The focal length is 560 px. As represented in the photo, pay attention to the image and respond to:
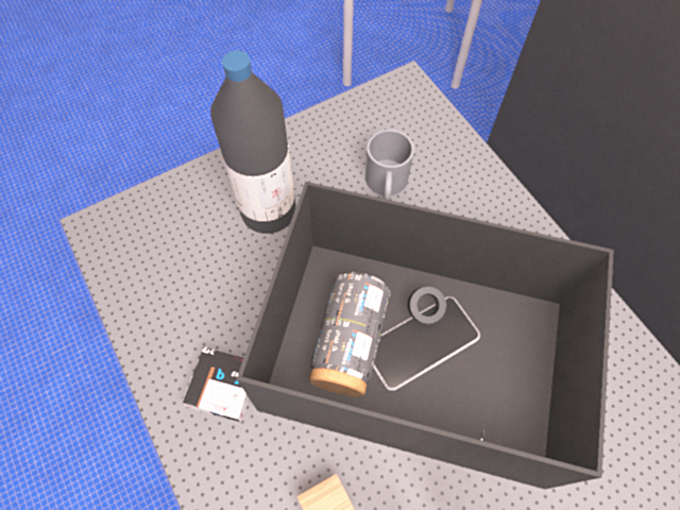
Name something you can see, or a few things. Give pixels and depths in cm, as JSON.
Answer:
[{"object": "bottle", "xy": [254, 146], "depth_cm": 66.9}, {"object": "jar", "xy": [350, 334], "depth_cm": 70.4}, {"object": "phone", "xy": [422, 344], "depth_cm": 77.4}]

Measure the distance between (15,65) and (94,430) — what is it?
1.370 meters

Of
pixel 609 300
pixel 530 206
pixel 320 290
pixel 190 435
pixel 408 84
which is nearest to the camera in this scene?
pixel 609 300

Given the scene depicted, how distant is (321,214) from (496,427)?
0.365m

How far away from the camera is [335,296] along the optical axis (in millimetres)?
738

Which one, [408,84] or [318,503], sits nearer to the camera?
[318,503]

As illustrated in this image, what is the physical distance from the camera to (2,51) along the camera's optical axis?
6.666 ft

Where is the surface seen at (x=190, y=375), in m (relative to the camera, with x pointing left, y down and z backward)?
(0.204, 0.165, -0.765)

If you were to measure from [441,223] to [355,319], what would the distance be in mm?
162

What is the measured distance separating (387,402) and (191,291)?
0.323 meters

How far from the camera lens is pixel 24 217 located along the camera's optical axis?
1.723 meters

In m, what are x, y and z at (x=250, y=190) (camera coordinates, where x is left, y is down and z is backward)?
(0.121, -0.087, -0.756)

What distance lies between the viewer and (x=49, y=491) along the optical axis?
4.515 feet

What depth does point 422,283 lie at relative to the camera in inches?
32.44

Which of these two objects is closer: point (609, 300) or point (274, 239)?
point (609, 300)

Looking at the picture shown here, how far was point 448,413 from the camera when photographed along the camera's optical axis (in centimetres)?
74.0

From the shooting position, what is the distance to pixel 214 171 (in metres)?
0.915

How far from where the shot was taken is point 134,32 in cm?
207.6
